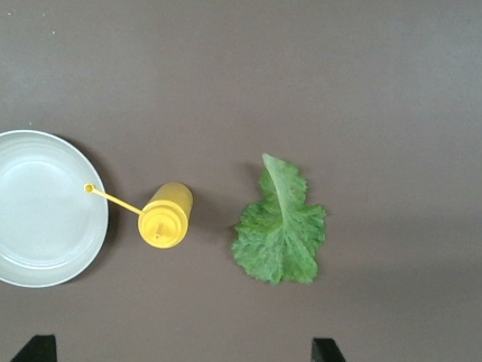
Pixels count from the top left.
Q: Report fingertip-to-green lettuce leaf range. No need to be exact. Say it as you would aloud.
A: Fifteen inches
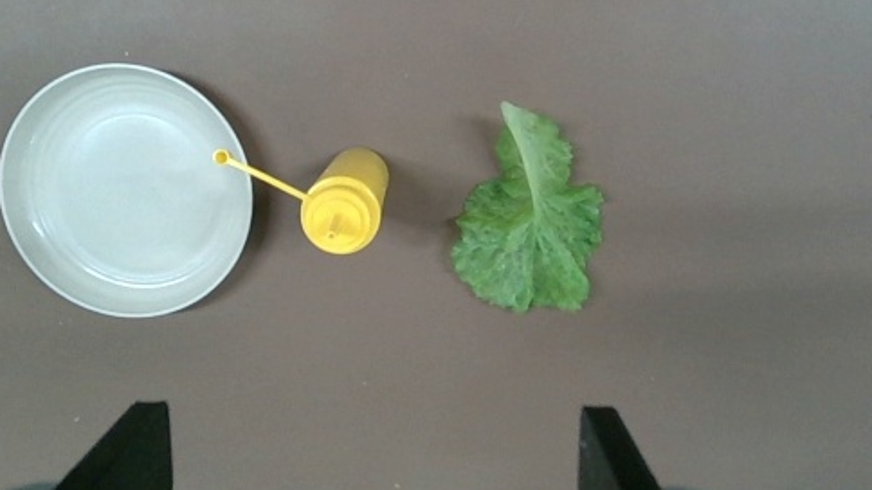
Q: Report fingertip-to-leaf range. No need to be exact. Say it as you would aloud.
A: Fifteen inches
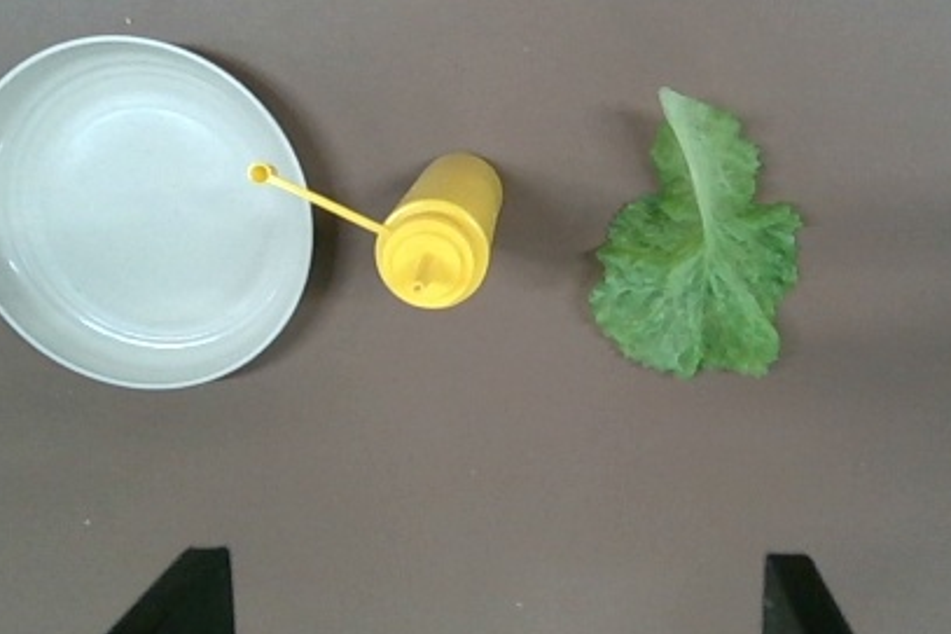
Q: Report fingertip-to-leaf range. No need to be exact. Say it as you would aloud.
A: Fourteen inches
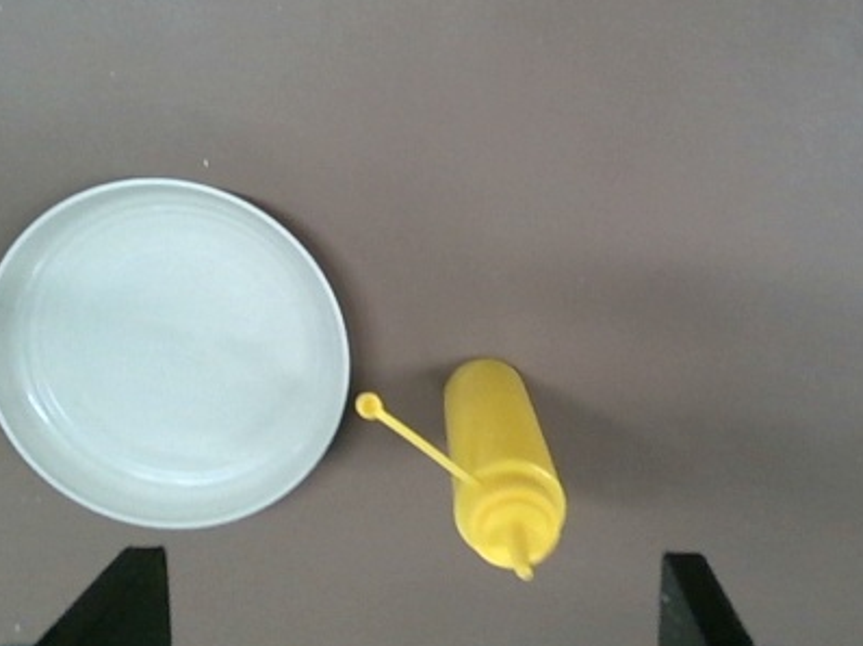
Q: Report fingertip-to-yellow squeeze bottle range. No need to be exact. Say it as you would aloud.
A: Seven inches
